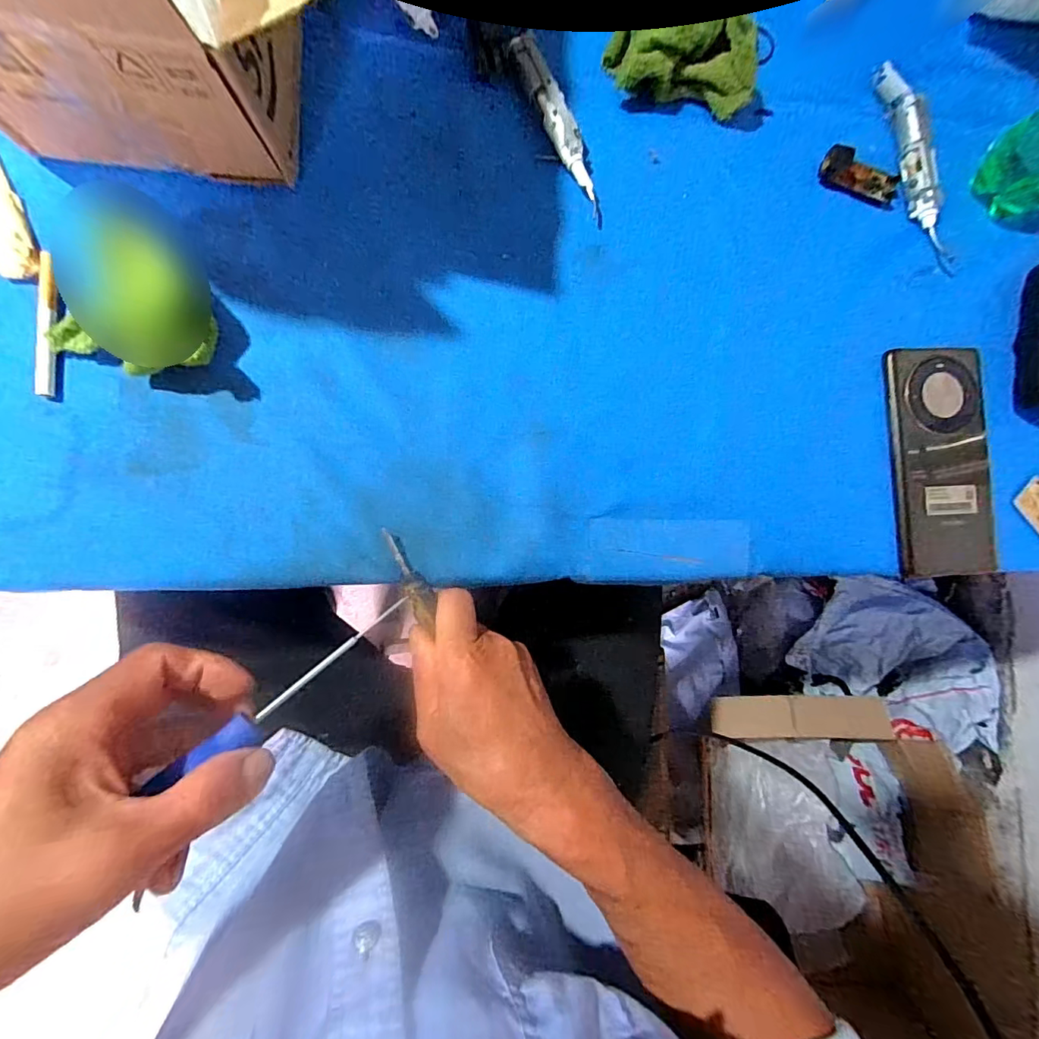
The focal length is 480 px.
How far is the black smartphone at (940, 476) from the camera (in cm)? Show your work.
Edges: (933, 348), (951, 576)
Physical size parallel to the image plane ≈ 16.5 cm
Size in the image = sqrt((951 - 933)^2 + (576 - 348)^2) = 229 px
Distance from the camera = focal length * physical size / size in the image = 480 * 16.5 / 229 = 34.6 cm
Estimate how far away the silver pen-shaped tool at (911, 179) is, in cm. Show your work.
Edges: (890, 62), (947, 273)
Physical size parallel to the image plane ≈ 15.9 cm
Size in the image = sqrt((947 - 890)^2 + (273 - 62)^2) = 219 px
Distance from the camera = focal length * physical size / size in the image = 480 * 15.9 / 219 = 34.8 cm
